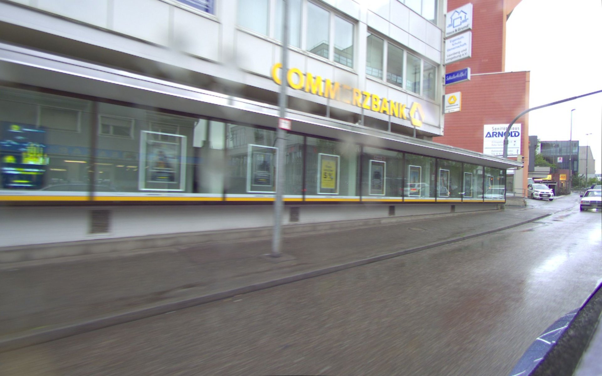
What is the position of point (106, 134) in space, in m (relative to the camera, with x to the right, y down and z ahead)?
(-4.35, -1.10, 7.09)

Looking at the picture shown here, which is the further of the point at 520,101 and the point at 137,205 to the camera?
the point at 520,101

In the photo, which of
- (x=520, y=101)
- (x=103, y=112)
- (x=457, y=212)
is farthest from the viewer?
(x=520, y=101)

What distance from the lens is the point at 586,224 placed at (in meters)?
12.3

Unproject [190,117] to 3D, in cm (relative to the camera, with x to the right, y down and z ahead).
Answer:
(-254, -153, 742)

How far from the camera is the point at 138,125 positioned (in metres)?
7.48

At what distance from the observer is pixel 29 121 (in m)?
6.28

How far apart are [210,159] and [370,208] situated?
632 cm

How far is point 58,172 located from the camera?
6.57 m

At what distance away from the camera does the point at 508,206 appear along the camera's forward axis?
18.7 m

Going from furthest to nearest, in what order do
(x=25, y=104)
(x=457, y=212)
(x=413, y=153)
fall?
(x=457, y=212)
(x=413, y=153)
(x=25, y=104)

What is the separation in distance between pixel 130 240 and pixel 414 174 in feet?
35.7

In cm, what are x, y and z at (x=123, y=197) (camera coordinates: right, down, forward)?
(-349, 25, 624)

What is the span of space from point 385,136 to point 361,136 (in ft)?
2.79

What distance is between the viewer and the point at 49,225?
5.84 meters

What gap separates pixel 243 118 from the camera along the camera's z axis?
7690 millimetres

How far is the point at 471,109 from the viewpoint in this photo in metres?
29.9

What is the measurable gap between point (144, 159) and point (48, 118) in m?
2.06

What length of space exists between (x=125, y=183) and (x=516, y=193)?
32367 millimetres

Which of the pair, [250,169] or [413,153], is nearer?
[250,169]

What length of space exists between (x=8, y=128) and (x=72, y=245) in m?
2.18

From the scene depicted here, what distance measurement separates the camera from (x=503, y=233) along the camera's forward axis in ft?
32.8

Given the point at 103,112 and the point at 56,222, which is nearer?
the point at 56,222
